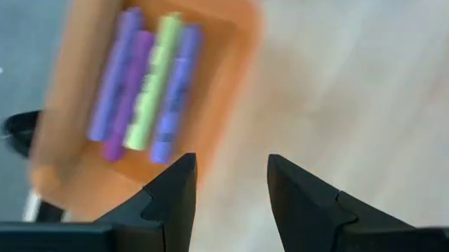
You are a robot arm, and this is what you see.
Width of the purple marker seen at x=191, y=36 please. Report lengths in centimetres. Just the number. 1.7
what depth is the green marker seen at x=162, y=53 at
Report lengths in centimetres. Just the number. 22.4
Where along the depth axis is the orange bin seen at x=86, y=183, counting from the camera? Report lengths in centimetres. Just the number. 23.7
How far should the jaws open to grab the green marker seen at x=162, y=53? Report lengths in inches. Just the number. 0.7
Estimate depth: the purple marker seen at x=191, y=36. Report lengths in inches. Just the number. 8.8
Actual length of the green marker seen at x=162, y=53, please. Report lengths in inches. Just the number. 4.6
